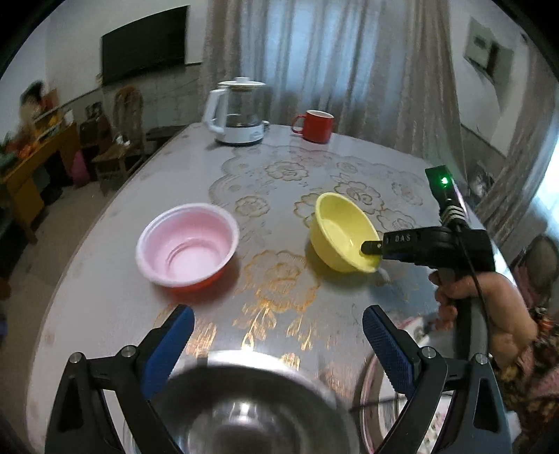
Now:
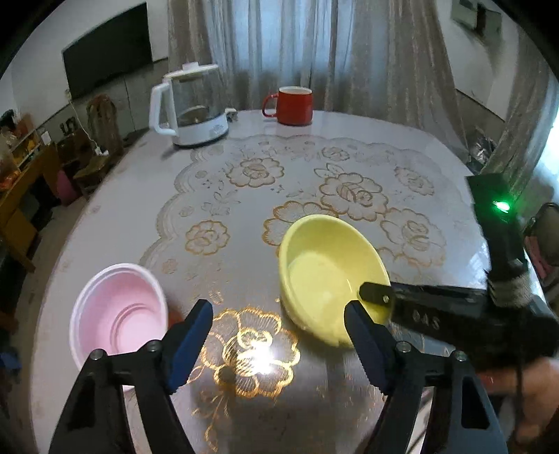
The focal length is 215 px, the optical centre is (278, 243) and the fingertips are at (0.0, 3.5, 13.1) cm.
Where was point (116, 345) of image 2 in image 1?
[168, 272]
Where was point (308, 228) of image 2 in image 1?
[329, 201]
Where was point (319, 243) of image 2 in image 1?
[334, 215]
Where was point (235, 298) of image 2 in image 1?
[274, 244]
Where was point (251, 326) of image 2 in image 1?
[286, 262]
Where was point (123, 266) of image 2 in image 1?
[197, 206]
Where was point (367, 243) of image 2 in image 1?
[367, 218]
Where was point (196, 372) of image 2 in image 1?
[241, 290]
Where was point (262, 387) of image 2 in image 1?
[293, 304]
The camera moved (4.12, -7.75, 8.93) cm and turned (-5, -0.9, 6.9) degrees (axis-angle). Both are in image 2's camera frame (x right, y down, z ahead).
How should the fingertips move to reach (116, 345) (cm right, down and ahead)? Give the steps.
In image 1: (168, 272)
Lens distortion: too large to triangulate
Depth by eye ≈ 16.0 cm
Right of the camera ≈ -17.1 cm
Down from the camera ≈ 10.8 cm
Offset = (right, down, depth) - fingertips = (-17.1, 10.8, 16.0) - (0.0, 3.5, 13.1) = (-17.1, 7.3, 2.9) cm
Would closing now pinch that exact spot? no
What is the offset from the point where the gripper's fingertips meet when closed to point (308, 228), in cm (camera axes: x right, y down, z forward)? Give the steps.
In image 1: (329, 201)
Lens distortion: small
With the camera's turn undone = (329, 201) rotated by (5, 0.9, -6.9) degrees = (327, 175)
Shift in y = 175 - 228 = -53 px
Pixels from centre = 175 - 243 = -68 px
Depth = (focal length · move down - pixels from centre · move ahead) / shift = (215 · (-7.75) - (-68) · 8.93) / (-53) = (-1666.25 - (-607.24)) / (-53) = -1059.01 / (-53) = 20.0 cm
Right of the camera = (x - centre x) · depth / focal length = (308 - 278) · 20.0 / 215 = 2.8 cm
Down from the camera = (y - centre y) · depth / focal length = (228 - 243) · 20.0 / 215 = -1.4 cm
Offset = (right, down, depth) - fingertips = (2.8, -1.4, 20.0) - (0.0, 3.5, 13.1) = (2.8, -4.9, 6.9) cm
Would closing now pinch that exact spot? no
